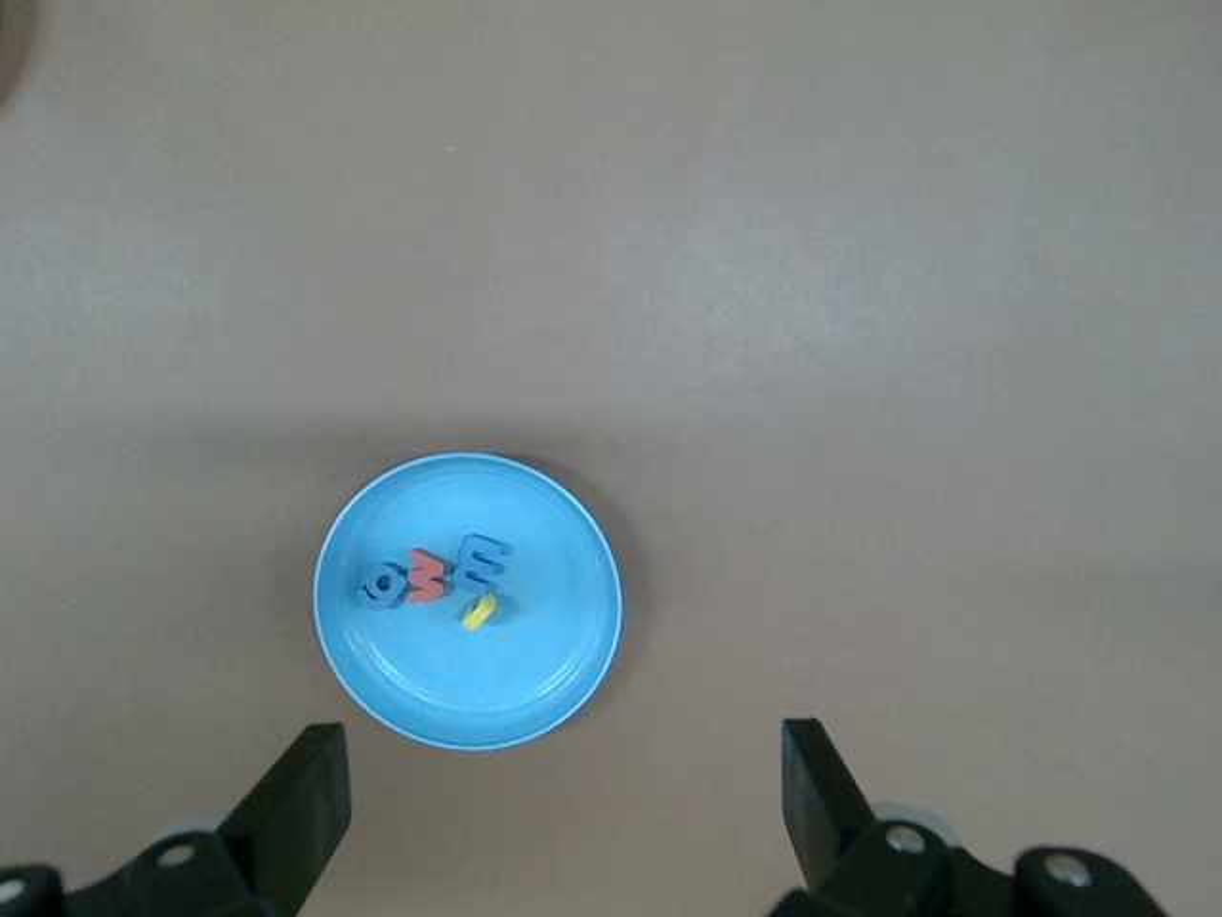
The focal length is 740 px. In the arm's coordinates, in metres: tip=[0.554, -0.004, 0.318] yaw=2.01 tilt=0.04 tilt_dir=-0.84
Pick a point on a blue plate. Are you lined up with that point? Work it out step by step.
Blue plate: at (554, 661)
Where the gripper would land: (613, 490)
Offset right in the picture ≈ -0.041 m
Offset up in the picture ≈ -0.116 m
Picture right, in the arm's axes = (cos(yaw), sin(yaw)) = (cos(2.01), sin(2.01)) = (-0.425, 0.905)
Picture up, in the arm's axes = (-sin(yaw), cos(yaw)) = (-0.905, -0.425)
Move = offset right × picture right + offset up × picture up = -0.041 × (-0.425, 0.905) + (-0.116) × (-0.905, -0.425) = (0.122, 0.012) m
Goal = tip + move = (0.554, -0.004) + (0.122, 0.012) = (0.676, 0.008) m
Length of the move = √(0.122² + 0.012²) = 0.123 m
Lined up (within 0.02 m)? 0.123 ≥ 0.02, so no
